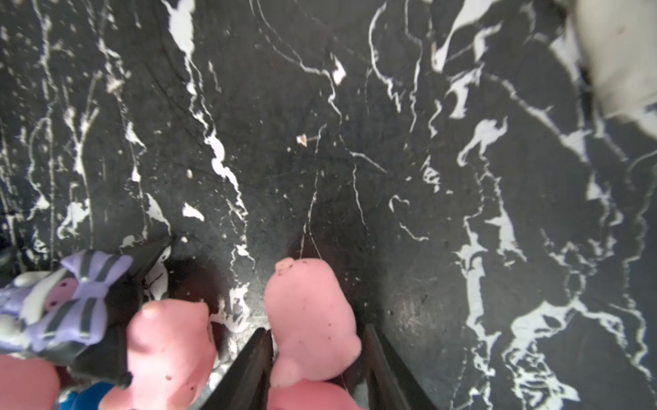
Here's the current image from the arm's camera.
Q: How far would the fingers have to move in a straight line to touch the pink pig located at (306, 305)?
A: 22 mm
